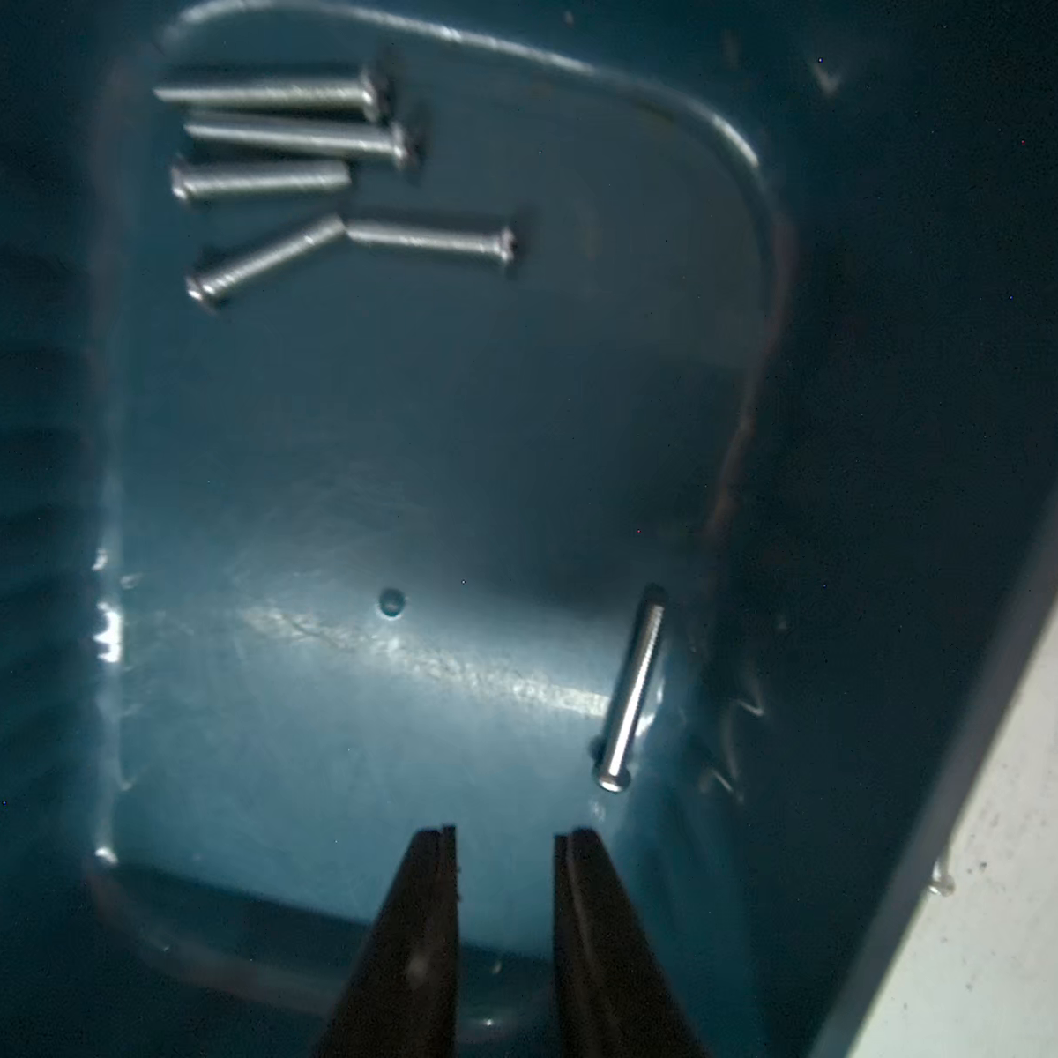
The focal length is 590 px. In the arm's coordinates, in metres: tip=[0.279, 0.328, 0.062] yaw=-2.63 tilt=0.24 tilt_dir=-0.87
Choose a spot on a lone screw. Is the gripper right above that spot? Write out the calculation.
Lone screw: at (631, 697)
Spot straight below the gripper: (537, 704)
Offset right in the image: about 0.022 m
Offset up in the image: about 0.003 m
Image right, in the arm's axes = (cos(yaw), sin(yaw)) = (cos(-2.63), sin(-2.63)) = (-0.872, -0.490)
Image up, in the arm's axes = (-sin(yaw), cos(yaw)) = (0.490, -0.872)
Move = offset right * image right + offset up * image up = 0.022 * (-0.872, -0.490) + 0.003 * (0.490, -0.872) = (-0.018, -0.013) m
New position = tip + move = (0.279, 0.328) + (-0.018, -0.013) = (0.261, 0.315) m
Length of the move = sqrt((-0.018)^2 + (-0.013)^2) = 0.022 m
Lined up (within 0.02 m)? 0.022 >= 0.02, so no
